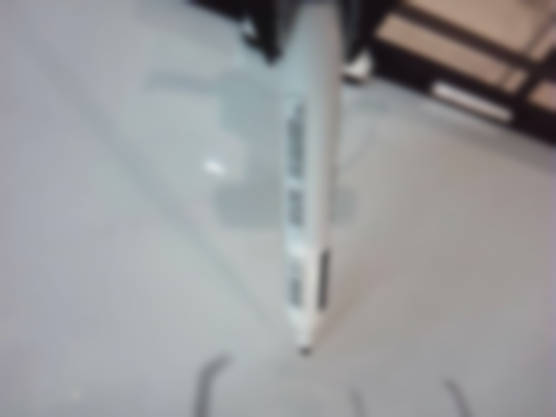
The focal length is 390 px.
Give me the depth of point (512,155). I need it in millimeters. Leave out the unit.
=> 438
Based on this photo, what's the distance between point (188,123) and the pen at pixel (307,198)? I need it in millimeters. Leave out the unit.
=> 172
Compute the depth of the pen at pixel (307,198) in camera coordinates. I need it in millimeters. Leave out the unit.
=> 116
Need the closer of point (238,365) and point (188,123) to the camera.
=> point (238,365)
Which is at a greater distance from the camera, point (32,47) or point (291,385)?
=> point (32,47)
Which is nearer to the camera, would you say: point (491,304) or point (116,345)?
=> point (116,345)
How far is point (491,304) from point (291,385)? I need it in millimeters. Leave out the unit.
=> 153
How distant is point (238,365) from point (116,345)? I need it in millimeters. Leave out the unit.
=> 48
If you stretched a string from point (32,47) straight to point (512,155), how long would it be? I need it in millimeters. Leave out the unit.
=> 461
